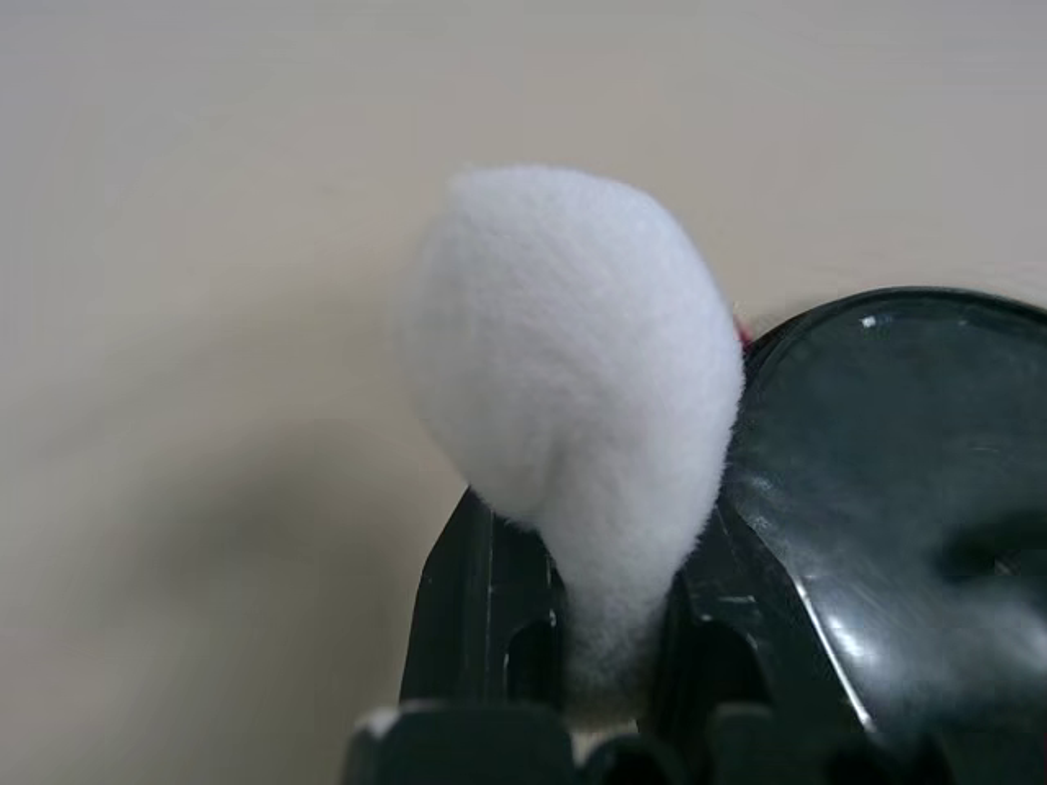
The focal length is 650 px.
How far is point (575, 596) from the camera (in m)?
0.063
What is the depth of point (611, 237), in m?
0.060
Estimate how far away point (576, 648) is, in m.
0.064
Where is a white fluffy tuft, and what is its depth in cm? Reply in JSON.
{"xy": [573, 350], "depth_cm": 5.8}
